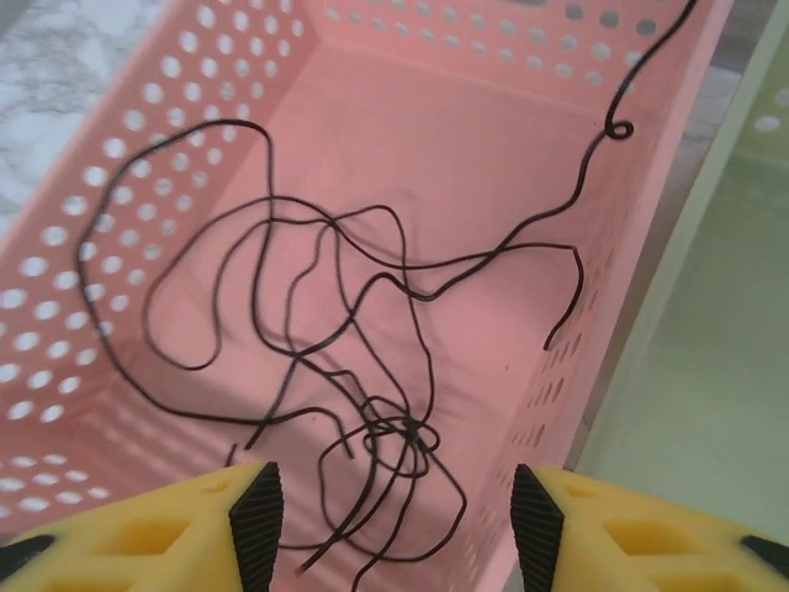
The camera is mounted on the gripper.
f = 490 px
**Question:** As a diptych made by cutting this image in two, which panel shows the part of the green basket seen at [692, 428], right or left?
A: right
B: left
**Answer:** A

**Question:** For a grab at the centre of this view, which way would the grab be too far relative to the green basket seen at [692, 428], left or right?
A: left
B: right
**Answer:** A

